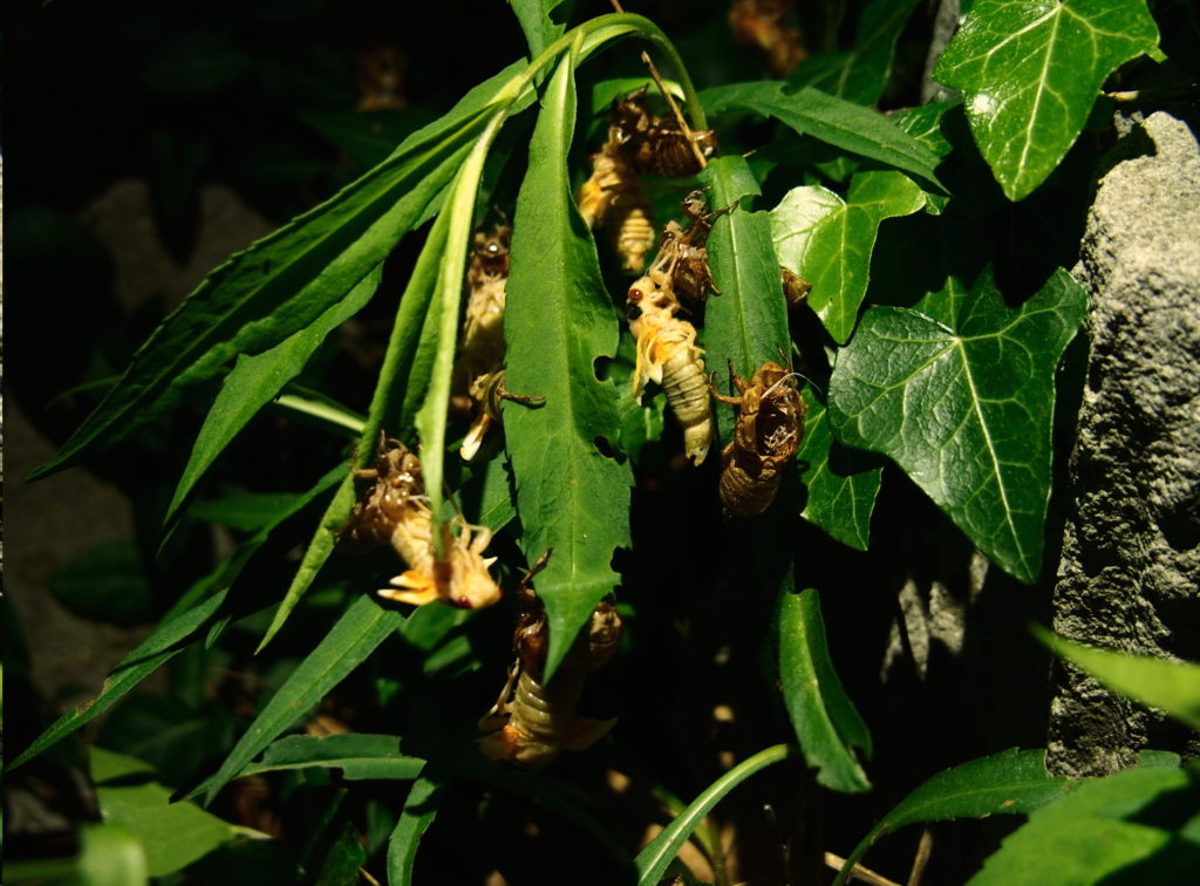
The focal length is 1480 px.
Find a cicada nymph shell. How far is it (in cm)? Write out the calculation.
Pixel: (556, 699)
Opposite edges: (517, 767), (549, 554)
Span in the image = √((549 − 517)² + (767 − 554)²) = 215 px
True span ≈ 2.9 cm
Depth = focal length × true span ÷ span in the image = 1480 × 2.9 ÷ 215 = 20.0 cm
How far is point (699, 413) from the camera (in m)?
0.207
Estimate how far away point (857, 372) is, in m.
0.209
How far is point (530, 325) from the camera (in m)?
0.199
